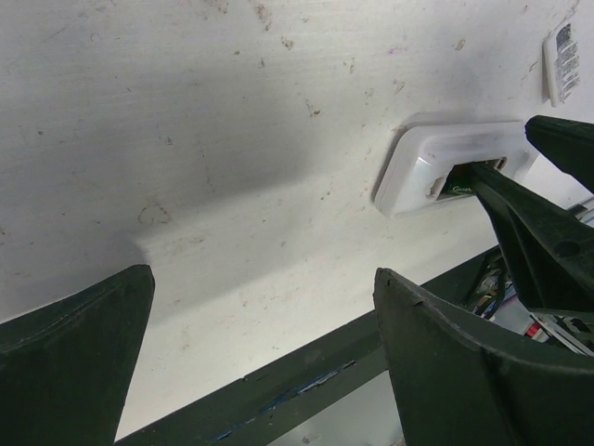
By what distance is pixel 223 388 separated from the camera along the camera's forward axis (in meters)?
0.247

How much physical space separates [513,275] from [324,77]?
5.54 inches

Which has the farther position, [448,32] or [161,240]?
[448,32]

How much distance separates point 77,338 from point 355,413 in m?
0.434

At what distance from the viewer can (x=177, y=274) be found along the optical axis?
16.7 cm

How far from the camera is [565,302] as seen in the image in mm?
179

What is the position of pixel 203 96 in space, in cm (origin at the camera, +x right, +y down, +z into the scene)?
(-3.0, -4.0, 12.7)

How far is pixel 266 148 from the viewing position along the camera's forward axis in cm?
15.5

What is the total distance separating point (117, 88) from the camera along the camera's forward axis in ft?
0.363

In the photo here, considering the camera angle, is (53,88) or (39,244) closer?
(53,88)

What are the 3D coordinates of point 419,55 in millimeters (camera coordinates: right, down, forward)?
(52, -72, 175)

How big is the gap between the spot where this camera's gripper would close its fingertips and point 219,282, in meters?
0.045

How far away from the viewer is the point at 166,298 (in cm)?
17.2

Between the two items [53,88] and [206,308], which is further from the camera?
[206,308]

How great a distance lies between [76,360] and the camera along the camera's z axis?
0.091 metres

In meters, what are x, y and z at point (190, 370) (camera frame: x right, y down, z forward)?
(-0.058, 0.080, 0.215)

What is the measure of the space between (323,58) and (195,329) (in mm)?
136

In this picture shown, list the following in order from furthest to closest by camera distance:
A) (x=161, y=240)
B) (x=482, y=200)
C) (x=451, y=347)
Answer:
(x=482, y=200) → (x=161, y=240) → (x=451, y=347)

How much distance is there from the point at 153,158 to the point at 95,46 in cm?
3.8

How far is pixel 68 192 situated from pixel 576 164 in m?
0.226

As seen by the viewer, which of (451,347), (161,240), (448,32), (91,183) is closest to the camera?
(451,347)

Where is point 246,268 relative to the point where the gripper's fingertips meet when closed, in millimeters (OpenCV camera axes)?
(-11, 3, 42)

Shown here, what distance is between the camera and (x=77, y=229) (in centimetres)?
12.8

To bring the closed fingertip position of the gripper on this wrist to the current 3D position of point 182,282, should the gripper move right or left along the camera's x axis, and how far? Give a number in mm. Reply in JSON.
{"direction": "left", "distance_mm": 37}

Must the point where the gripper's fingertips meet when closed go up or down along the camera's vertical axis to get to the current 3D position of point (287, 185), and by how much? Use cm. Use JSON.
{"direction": "up", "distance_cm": 3.5}

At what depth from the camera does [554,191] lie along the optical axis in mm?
395

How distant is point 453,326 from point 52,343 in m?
0.087
